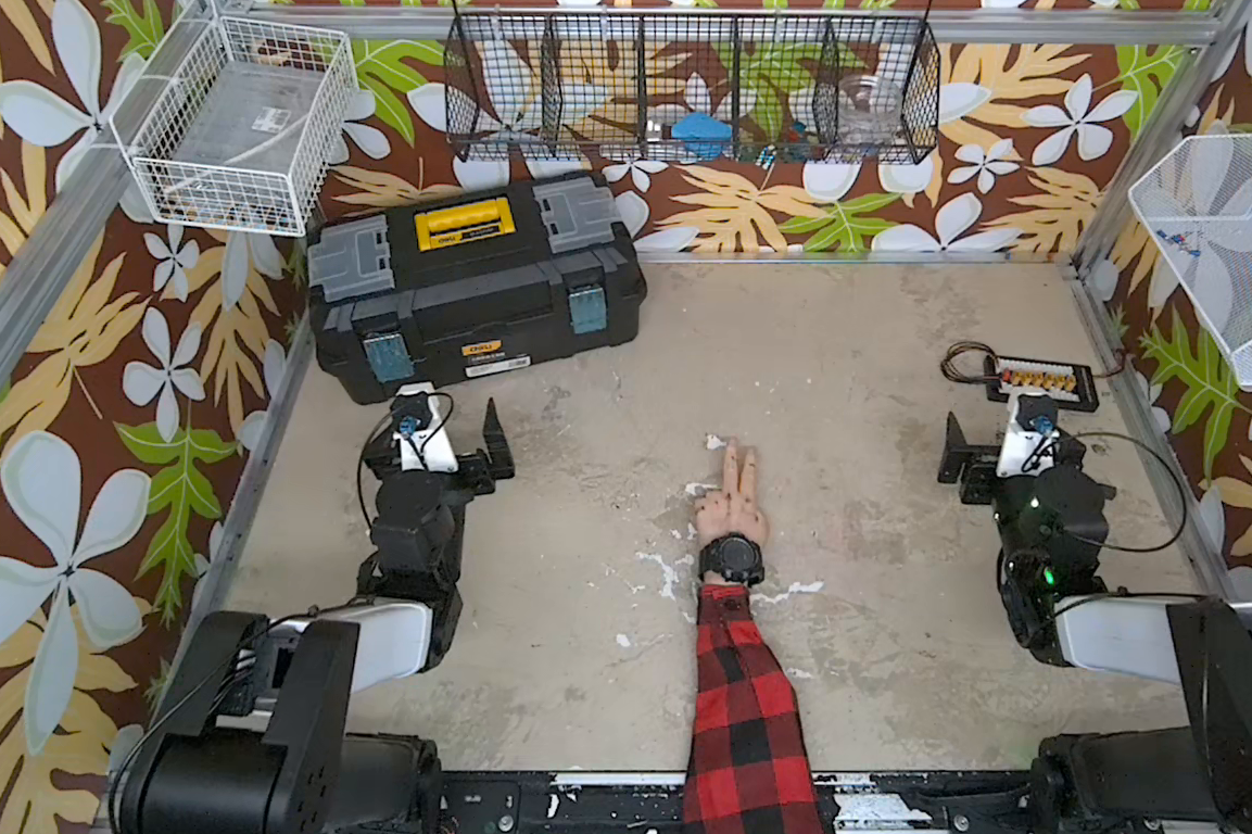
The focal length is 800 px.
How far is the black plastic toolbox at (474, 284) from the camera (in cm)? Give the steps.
Physical span ≈ 24.1 cm
Edge pixels: (456, 194), (493, 374)
Span in pixels = √((493 - 456)² + (374 - 194)²) = 184 px
Depth = focal length × physical span / span in pixels = 800 × 24.1 / 184 = 104.8 cm
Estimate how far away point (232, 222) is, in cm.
82.1
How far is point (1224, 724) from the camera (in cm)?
46.0
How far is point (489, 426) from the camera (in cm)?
82.4
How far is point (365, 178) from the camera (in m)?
1.162
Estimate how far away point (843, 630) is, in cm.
88.3
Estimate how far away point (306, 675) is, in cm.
46.1
